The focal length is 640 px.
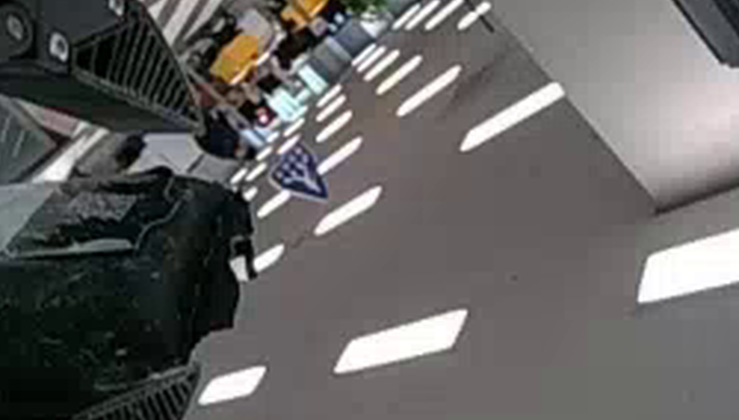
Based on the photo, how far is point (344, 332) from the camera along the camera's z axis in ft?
15.327

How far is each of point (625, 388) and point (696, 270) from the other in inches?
22.06

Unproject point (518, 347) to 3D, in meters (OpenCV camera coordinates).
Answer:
(0.706, 0.649, 2.943)

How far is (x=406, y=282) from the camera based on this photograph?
4519 millimetres

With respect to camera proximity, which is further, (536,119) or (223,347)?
(223,347)

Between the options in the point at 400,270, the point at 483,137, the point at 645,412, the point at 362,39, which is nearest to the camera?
the point at 645,412

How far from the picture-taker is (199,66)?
9.134m

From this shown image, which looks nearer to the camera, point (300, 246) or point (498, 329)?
point (498, 329)

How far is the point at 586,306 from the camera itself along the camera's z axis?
2785 mm

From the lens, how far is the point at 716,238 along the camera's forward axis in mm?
2445

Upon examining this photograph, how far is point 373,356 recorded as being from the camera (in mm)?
4049

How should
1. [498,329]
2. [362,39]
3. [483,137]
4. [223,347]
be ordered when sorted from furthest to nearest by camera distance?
1. [362,39]
2. [223,347]
3. [483,137]
4. [498,329]

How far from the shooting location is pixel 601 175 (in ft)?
11.608

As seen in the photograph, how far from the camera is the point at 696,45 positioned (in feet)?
7.512

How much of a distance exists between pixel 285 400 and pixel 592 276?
2569mm

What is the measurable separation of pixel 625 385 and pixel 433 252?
2379 mm

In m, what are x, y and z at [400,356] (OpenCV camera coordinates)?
(0.191, 0.877, 3.781)

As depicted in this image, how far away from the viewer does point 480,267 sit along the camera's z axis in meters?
3.844

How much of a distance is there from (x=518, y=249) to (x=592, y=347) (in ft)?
3.775

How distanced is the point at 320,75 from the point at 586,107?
33.822ft

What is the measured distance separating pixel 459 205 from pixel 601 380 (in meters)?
2.526

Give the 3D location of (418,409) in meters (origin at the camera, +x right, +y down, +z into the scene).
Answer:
(0.255, 1.030, 3.234)

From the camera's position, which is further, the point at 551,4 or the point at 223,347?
the point at 223,347
